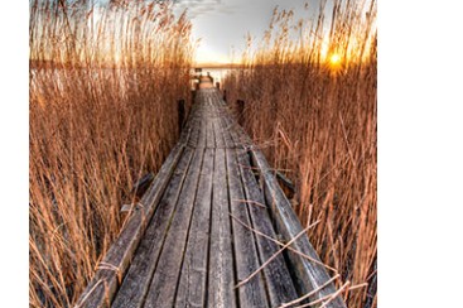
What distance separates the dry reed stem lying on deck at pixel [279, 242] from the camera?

About 1.37m

